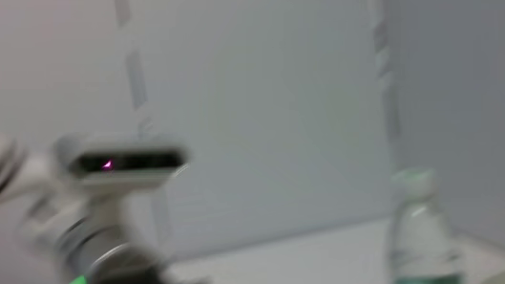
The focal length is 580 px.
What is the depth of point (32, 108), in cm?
81.1
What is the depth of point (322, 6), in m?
0.933
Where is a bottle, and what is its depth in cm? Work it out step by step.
Location: (424, 252)
Endpoints: (389, 260), (460, 255)
Size in the image = √((460 - 389)² + (260 - 255)²) = 71 px
Actual size ≈ 5.7 cm
Depth = focal length · actual size / size in the image = 580 · 5.7 / 71 = 46.6 cm
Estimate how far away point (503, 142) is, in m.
0.722
